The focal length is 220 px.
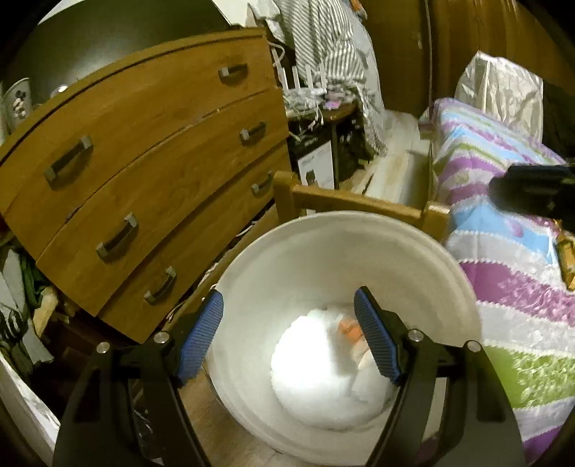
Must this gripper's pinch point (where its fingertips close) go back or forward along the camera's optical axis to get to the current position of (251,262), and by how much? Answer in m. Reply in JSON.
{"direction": "forward", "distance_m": 0.100}

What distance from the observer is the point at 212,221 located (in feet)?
1.860

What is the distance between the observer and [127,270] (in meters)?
0.371

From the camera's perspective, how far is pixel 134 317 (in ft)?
1.353

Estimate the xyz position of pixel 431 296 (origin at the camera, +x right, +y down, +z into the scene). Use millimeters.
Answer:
(150, 60, 192)

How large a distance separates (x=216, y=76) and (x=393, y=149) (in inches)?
54.50

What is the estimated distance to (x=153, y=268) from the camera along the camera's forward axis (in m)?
0.440

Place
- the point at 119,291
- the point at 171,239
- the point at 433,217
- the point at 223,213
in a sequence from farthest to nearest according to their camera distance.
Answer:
the point at 223,213 → the point at 171,239 → the point at 119,291 → the point at 433,217

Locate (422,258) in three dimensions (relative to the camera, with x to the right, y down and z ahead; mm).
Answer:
(138, 20, 199)

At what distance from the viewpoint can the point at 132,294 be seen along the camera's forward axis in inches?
15.66

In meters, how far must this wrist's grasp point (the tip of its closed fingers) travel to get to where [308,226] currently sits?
0.130

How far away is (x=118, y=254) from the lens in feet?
1.129

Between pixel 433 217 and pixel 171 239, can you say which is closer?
pixel 433 217

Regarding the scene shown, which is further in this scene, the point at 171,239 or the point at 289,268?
the point at 171,239

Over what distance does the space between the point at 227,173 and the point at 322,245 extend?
0.389m

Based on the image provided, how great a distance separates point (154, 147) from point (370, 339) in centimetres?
46.0

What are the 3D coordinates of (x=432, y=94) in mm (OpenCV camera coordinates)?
(1394, -1415, 1459)

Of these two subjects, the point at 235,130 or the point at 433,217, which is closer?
the point at 433,217

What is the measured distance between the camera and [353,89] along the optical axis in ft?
3.040

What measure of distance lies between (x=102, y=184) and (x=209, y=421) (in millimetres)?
526

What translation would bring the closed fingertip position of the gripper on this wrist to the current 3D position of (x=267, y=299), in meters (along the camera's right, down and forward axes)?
(-0.027, 0.039, 0.136)

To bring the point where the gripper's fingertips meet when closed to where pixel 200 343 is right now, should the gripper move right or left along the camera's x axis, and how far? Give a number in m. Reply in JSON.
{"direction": "left", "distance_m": 0.038}

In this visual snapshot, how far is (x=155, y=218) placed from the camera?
1.328ft

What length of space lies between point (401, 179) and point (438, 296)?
3.805ft

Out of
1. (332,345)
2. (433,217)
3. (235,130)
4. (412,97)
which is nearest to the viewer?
(433,217)

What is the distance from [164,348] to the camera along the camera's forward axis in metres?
0.066

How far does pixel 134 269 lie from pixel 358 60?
4.518 ft
